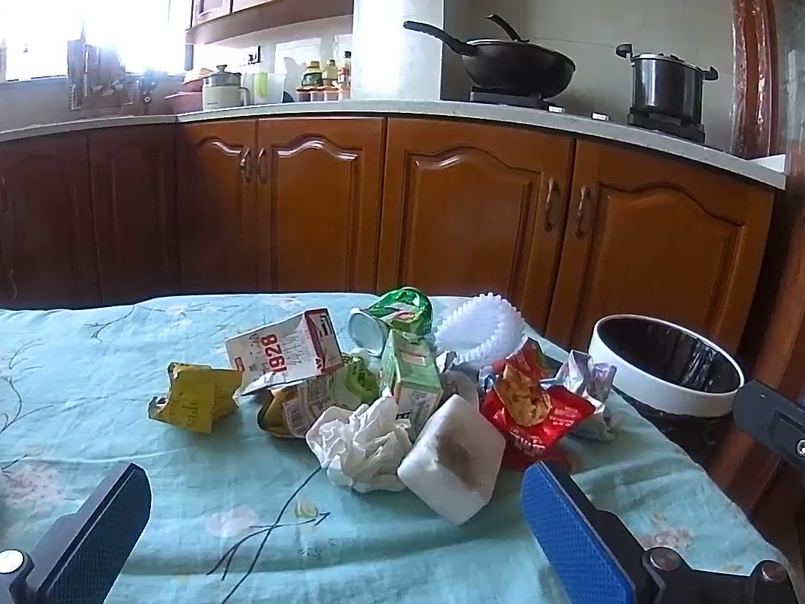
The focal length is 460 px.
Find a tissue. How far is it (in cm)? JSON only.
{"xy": [360, 446], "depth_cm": 26.6}
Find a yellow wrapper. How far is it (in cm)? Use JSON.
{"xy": [197, 400], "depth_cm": 31.2}
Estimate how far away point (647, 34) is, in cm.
94.1
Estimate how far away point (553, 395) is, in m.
0.306
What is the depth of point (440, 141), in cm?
95.6
